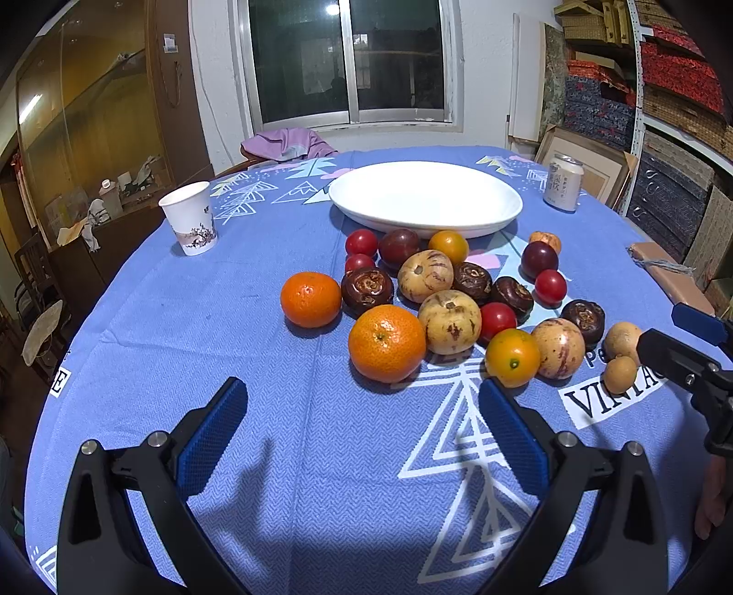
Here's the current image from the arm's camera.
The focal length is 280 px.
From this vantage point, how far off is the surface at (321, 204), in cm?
39.8
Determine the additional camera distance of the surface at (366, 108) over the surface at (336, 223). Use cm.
93.1
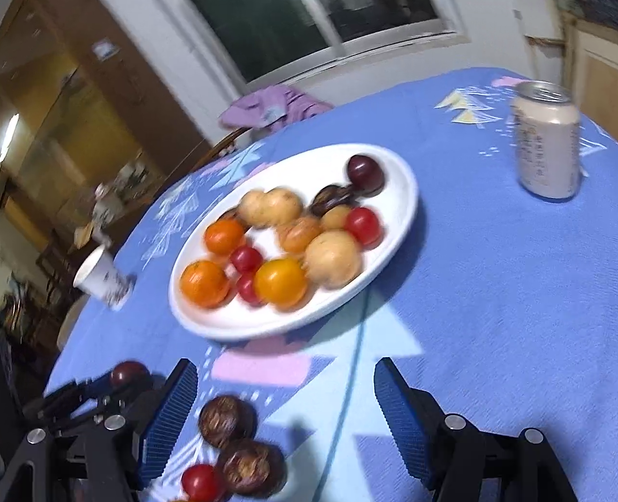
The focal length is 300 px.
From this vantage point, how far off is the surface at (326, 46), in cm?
117.5
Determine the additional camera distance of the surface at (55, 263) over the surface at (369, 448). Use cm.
129.6
